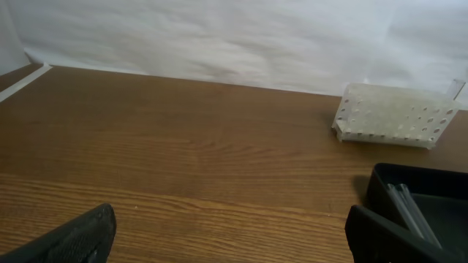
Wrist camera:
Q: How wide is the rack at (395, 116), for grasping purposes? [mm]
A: Around 105mm, I'd say.
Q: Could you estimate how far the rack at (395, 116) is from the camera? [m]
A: Close to 0.427m.
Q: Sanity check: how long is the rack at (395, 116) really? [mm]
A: I'd guess 202mm.
